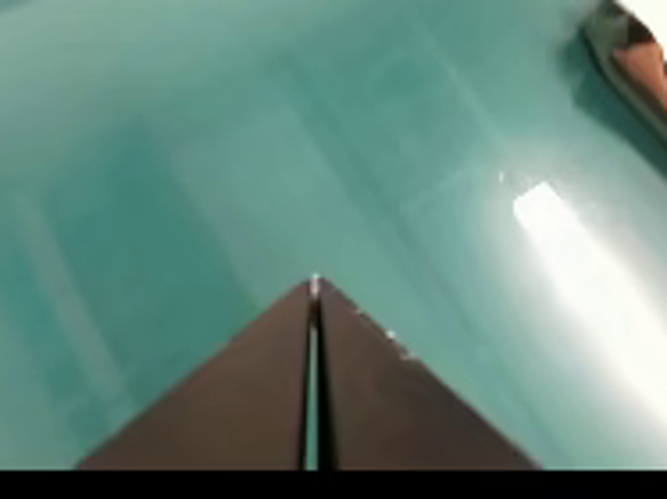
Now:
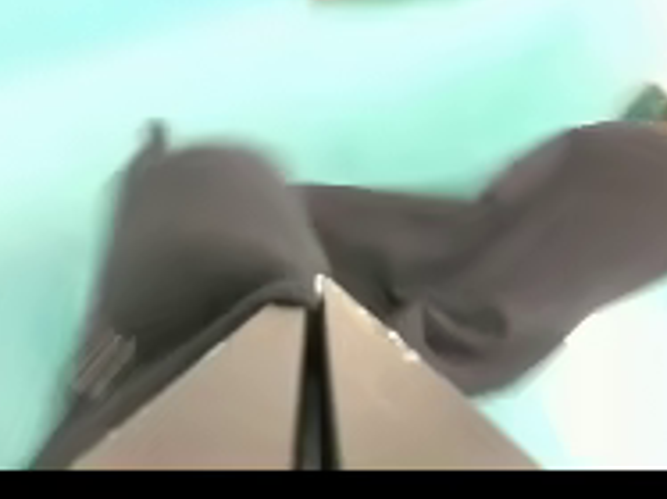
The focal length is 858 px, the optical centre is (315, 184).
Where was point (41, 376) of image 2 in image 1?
out of view
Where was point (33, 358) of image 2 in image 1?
out of view
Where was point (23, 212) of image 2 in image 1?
out of view
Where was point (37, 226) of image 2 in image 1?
out of view
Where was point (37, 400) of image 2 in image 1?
out of view
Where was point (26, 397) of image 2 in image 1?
out of view
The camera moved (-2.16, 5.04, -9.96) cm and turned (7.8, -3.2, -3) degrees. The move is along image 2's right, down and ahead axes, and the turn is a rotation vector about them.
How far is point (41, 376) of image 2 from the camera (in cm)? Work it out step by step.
Match in image 1: out of view, so can't triangulate
Estimated depth ≈ 58.7 cm
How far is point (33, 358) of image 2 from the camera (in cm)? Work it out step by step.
Match in image 1: out of view, so can't triangulate
Estimated depth ≈ 59.3 cm
